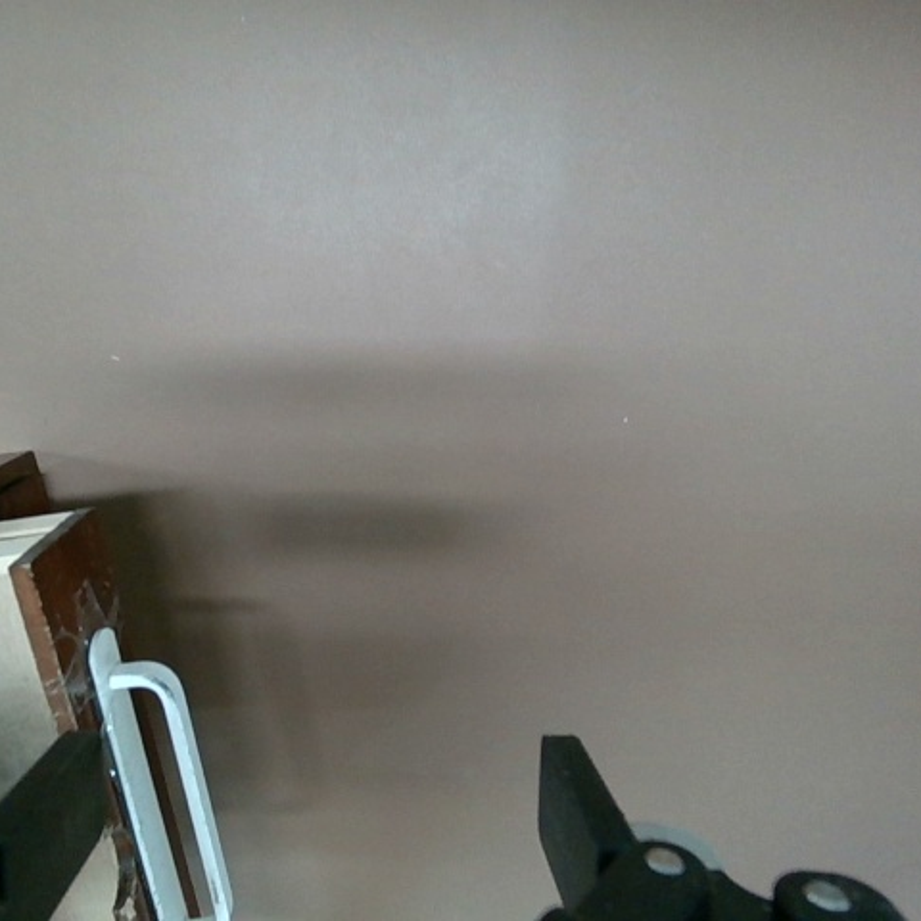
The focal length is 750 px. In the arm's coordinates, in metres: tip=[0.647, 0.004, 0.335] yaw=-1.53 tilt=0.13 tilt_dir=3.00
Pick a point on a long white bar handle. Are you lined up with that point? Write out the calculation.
Long white bar handle: at (116, 676)
Going straight down, the gripper lands at: (361, 402)
Offset right in the picture ≈ -0.116 m
Offset up in the picture ≈ -0.102 m
Picture right, in the arm's axes = (cos(yaw), sin(yaw)) = (cos(-1.53), sin(-1.53)) = (0.041, -0.999)
Picture up, in the arm's axes = (-sin(yaw), cos(yaw)) = (0.999, 0.041)
Move = offset right × picture right + offset up × picture up = -0.116 × (0.041, -0.999) + (-0.102) × (0.999, 0.041) = (-0.107, 0.112) m
Target = tip + move = (0.647, 0.004) + (-0.107, 0.112) = (0.540, 0.116) m
Length of the move = √((-0.107)² + 0.112²) = 0.155 m
Lined up (within 0.02 m)? 0.155 ≥ 0.02, so no
